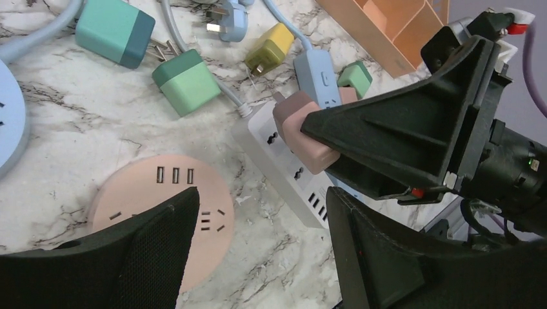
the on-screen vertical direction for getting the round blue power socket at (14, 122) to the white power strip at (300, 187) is down
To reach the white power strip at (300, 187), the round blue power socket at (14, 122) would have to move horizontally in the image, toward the right.
